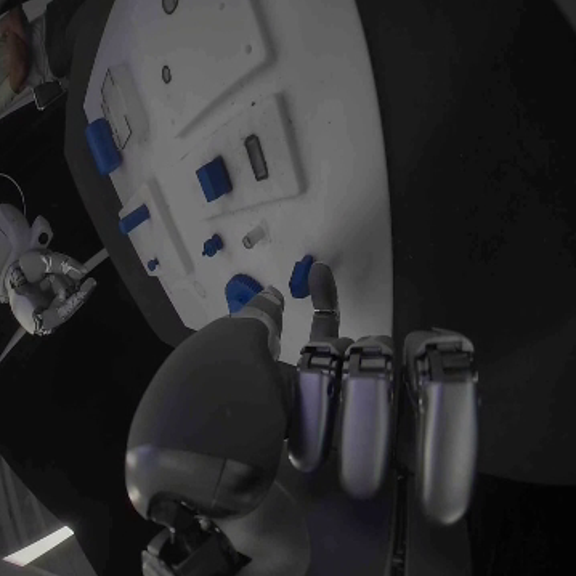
Query: Estimate the distance from the camera to the point at (x=170, y=304). Use a full sentence.
Result: Along the camera's viewing axis, the point at (x=170, y=304) is 429mm out.
Query: What depth does the camera see the point at (x=214, y=164) at? Use a full sentence.
Result: The z-distance from the camera to the point at (x=214, y=164) is 147mm.
Query: By how much does the camera's distance to the point at (x=345, y=323) exceed its distance to the point at (x=464, y=257)? Use a full sentence.
Result: The point at (x=345, y=323) sits deeper in the scene than the point at (x=464, y=257), by 74mm.
Query: Could you check which is nearer to the camera, the point at (x=416, y=281) or the point at (x=355, y=84)? Use a full sentence.
Result: The point at (x=416, y=281) and the point at (x=355, y=84) differ in depth, and the closer of them is the point at (x=355, y=84).
Query: For this image, determine the depth of the point at (x=355, y=284). Use a full sentence.
Result: The picture puts the point at (x=355, y=284) at a depth of 158mm.
Query: Taking depth into account, what's the distance between the point at (x=355, y=284) and the point at (x=464, y=257)? Use a full sentence.
Result: The estimated distance from the point at (x=464, y=257) to the point at (x=355, y=284) is 77mm.
